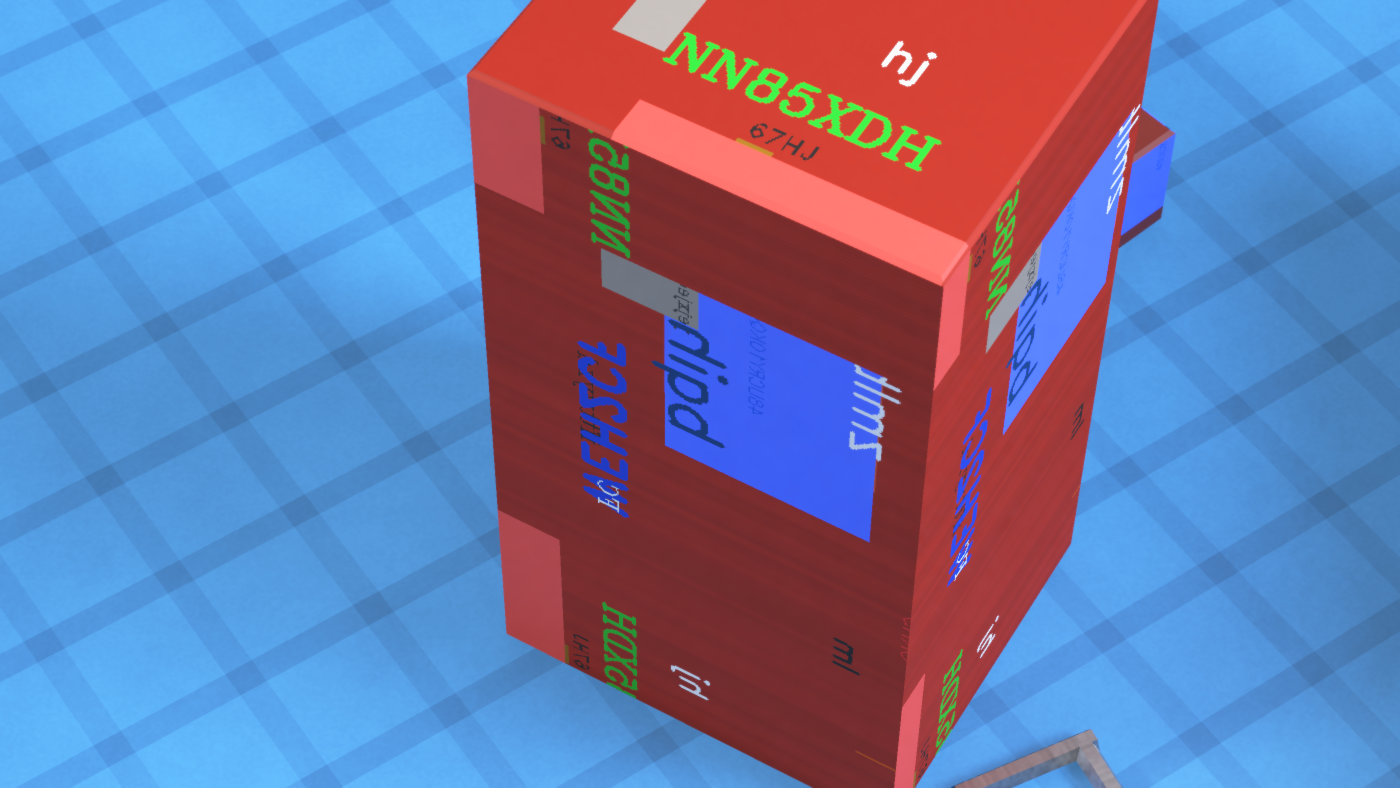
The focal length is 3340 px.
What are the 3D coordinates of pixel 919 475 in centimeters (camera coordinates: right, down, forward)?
(2.9, 1.1, 44.3)

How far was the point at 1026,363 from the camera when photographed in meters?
0.467

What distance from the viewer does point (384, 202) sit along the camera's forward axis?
23.36 inches

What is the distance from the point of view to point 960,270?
0.415 metres

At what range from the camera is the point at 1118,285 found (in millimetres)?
582

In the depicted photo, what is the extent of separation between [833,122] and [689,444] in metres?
0.061

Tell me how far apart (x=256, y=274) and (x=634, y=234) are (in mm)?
160

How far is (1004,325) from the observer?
0.447 m

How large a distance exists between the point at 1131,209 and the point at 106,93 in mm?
187

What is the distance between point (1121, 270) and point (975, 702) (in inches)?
3.72

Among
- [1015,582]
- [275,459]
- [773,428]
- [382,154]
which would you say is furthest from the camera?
[382,154]

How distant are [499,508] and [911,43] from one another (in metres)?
0.112

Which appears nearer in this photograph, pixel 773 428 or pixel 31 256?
pixel 773 428

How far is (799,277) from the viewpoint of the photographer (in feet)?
1.398

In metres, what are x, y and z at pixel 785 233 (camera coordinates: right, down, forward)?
(0.011, -0.020, 0.421)

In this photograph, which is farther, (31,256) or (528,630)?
(31,256)

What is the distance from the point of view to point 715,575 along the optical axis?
0.489 metres

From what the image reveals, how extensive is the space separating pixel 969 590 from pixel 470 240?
0.444 feet

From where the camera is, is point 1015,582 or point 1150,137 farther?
point 1150,137

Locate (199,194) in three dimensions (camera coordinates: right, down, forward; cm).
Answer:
(-8.9, -3.6, 59.4)

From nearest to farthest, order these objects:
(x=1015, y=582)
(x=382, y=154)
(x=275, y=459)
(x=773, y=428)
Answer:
(x=773, y=428) → (x=1015, y=582) → (x=275, y=459) → (x=382, y=154)

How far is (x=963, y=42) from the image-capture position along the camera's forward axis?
436mm

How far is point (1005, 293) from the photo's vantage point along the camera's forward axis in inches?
17.33
